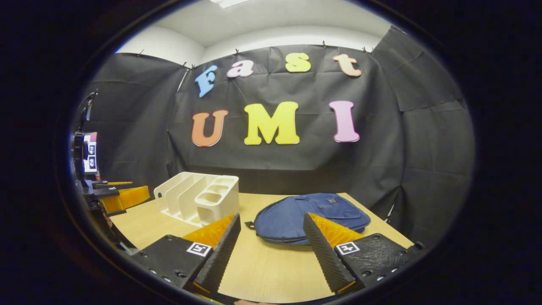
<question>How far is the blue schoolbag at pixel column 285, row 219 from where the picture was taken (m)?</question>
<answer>Approx. 0.41 metres.</answer>
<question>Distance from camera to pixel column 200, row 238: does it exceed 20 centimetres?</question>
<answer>No.</answer>
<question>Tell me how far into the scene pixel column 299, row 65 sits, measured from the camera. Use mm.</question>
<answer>Approx. 813 millimetres.</answer>
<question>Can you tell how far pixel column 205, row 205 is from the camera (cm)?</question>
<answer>Approx. 34 centimetres.</answer>
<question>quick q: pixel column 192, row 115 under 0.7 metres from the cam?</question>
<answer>No.</answer>
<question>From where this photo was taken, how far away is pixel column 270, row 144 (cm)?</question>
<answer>Approx. 84 centimetres.</answer>
